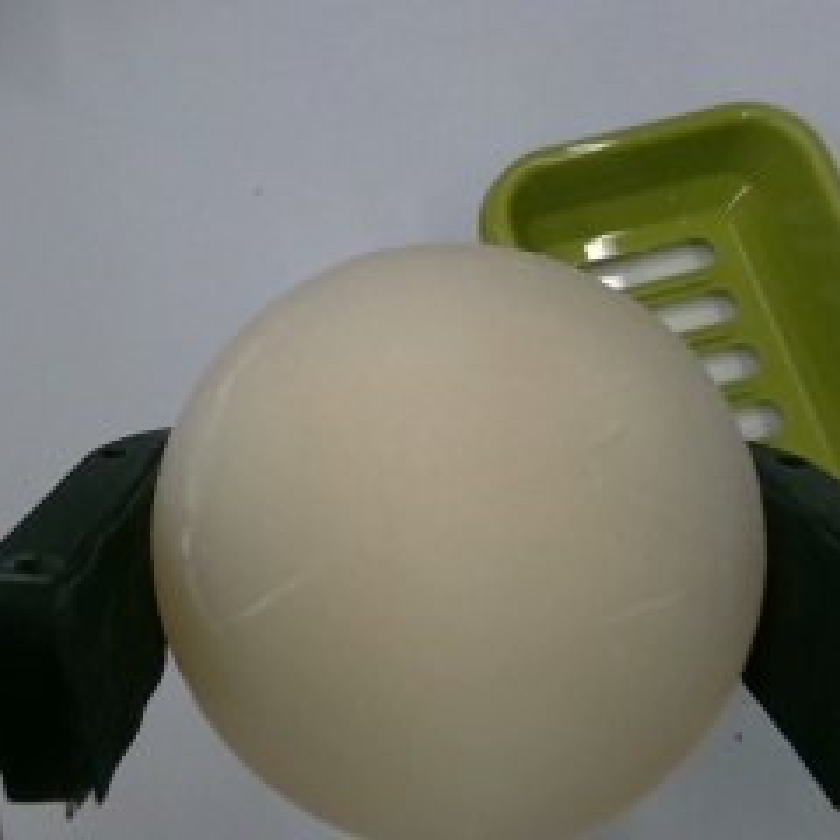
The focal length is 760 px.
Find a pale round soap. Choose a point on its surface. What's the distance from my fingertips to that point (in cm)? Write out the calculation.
Where the fingertips would meet: pixel (422, 478), depth ≈ 11.2 cm
Pale round soap: pixel (460, 551), depth ≈ 7.5 cm
Forward = object depth − fingertip depth = 7.5 − 11.2 = -3.7 cm
Right of the fingertips ≈ 0.1 cm
Down from the fingertips ≈ 0.4 cm
Distance = √(forward² + right² + down²) = √((-3.7)² + 0.1² + 0.4²) = 3.7 cm
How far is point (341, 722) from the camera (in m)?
0.076
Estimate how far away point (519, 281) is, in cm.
8.0
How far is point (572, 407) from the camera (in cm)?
7.6
